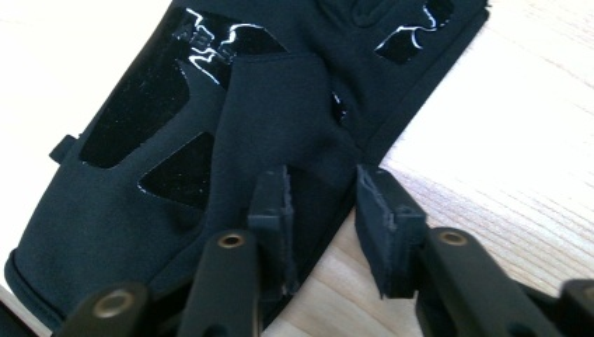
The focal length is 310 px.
Estimate how far from the lens the spot at [53, 61] is.
1: 224mm
2: 127mm
2
What is the depth value of the spot at [189, 47]?
1: 58mm
2: 101mm
2
What's the depth of the spot at [570, 40] in this frame?
1: 36mm
2: 63mm
3: 109mm
3
What distance separates the spot at [570, 40] from the spot at [53, 61]?
1: 202mm
2: 403mm
1
Camera-to-spot at [356, 131] range?
1: 98mm
2: 50mm
3: 26mm
1
How far is the spot at [548, 197] from me, looking through this camera?
1: 106mm
2: 71mm
1
what is distance of the spot at [79, 222] to the camera
1: 149mm
2: 96mm
2
